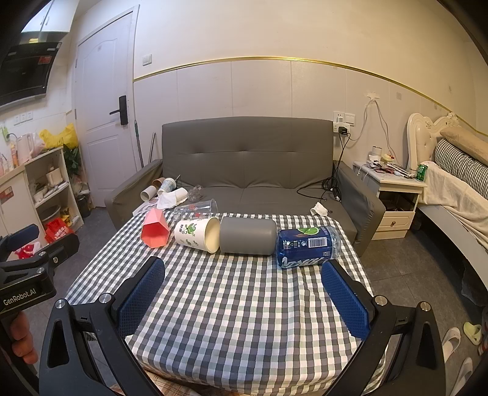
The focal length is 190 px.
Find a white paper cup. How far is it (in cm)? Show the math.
Pixel: (200, 234)
Edges: (196, 248), (197, 219)
Span in the image = √((197 − 196)² + (248 − 219)²) = 29 px
Physical span ≈ 5.6 cm
Depth = focal length × physical span ÷ span in the image = 190 × 5.6 ÷ 29 = 36.7 cm
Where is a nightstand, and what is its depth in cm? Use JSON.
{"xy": [404, 204], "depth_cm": 99.5}
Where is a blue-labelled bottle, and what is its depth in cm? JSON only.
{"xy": [314, 245], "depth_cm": 30.0}
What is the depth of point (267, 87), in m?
1.062
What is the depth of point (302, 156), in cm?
111.6
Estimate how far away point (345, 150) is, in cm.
118.3
